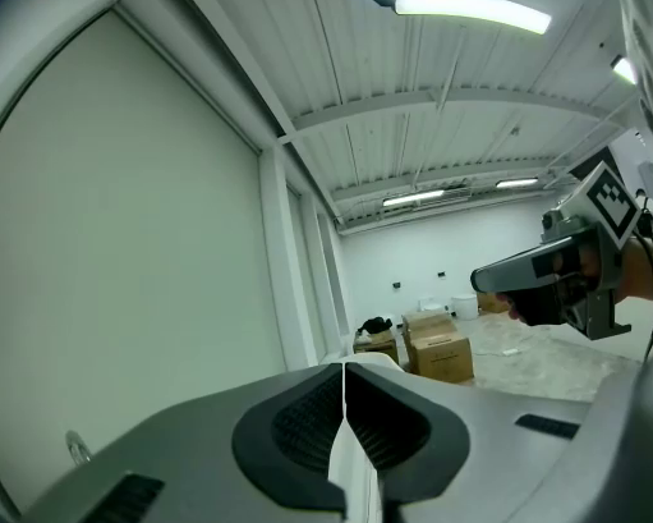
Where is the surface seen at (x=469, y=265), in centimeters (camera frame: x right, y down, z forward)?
(362.5, 6.2, 414.9)

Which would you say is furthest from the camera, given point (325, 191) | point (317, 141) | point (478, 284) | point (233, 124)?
point (325, 191)

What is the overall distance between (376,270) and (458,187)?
279.9 cm

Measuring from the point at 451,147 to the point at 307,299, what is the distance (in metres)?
3.129

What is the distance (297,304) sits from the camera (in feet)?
4.765

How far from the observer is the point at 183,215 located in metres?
0.769

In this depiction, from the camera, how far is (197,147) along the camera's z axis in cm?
89.9

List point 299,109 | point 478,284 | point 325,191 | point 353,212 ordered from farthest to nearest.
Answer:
point 353,212 > point 325,191 > point 299,109 > point 478,284

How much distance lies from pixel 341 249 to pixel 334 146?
2966 mm

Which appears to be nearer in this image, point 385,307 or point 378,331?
point 378,331

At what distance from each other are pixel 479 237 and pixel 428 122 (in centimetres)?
368.5

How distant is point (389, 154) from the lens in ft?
8.378

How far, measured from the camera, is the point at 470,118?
179.8cm

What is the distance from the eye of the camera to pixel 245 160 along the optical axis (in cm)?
144.8

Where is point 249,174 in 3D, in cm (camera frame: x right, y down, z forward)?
(-63.3, -71.3, 148.0)

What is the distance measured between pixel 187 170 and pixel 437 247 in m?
5.036

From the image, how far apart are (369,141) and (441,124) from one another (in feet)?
3.226

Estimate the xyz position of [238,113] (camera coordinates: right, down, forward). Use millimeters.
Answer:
(-673, -1108, 1200)

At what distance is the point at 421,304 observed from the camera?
4.180 m

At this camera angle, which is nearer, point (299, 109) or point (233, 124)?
point (233, 124)

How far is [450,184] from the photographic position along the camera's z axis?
143.47 inches

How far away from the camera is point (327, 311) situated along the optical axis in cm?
246.9

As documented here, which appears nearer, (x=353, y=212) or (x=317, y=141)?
(x=317, y=141)
